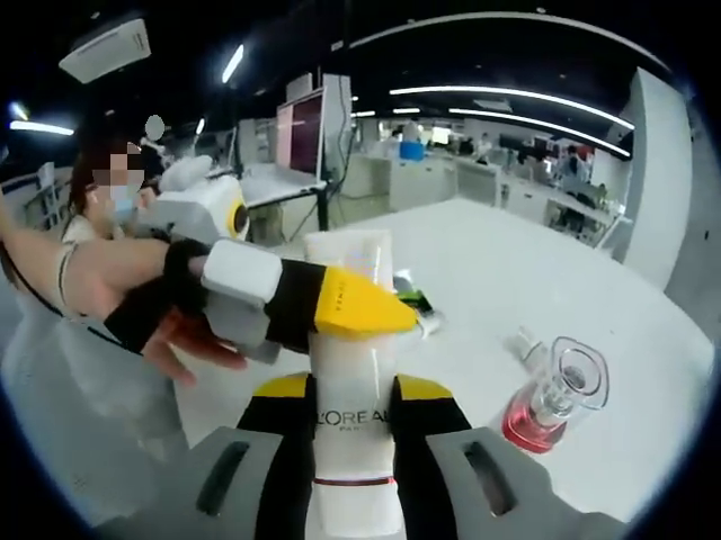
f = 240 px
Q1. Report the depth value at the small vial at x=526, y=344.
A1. roughly 9.7 in

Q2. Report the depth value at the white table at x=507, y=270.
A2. roughly 18.0 in

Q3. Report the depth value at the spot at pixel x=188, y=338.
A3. roughly 5.1 in

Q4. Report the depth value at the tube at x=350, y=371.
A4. roughly 3.8 in

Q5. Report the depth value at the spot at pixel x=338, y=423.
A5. roughly 3.4 in

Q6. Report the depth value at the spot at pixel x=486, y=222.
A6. roughly 29.5 in

